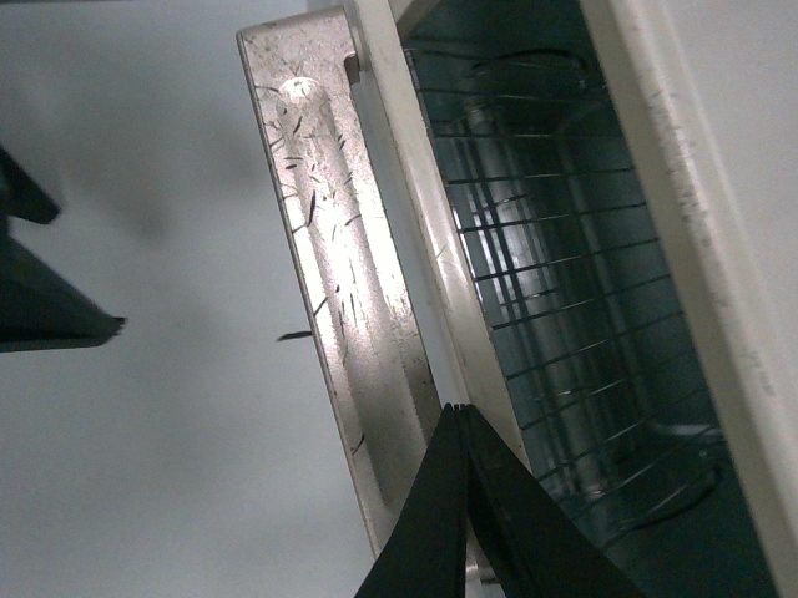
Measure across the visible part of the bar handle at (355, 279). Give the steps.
Actual size: about 2.2 cm
Opposite edges: (303, 293), (399, 269)
Size in the image = sqrt((399 - 303)^2 + (293 - 269)^2) = 99 px
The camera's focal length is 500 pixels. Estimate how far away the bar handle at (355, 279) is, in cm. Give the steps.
Depth = focal length * actual size / size in the image = 500 * 2.2 / 99 = 11.1 cm
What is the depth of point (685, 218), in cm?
11.8
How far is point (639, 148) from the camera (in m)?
0.125
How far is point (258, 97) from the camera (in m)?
0.111
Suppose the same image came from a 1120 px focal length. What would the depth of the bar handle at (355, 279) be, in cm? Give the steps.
Depth = focal length * actual size / size in the image = 1120 * 2.2 / 99 = 24.9 cm
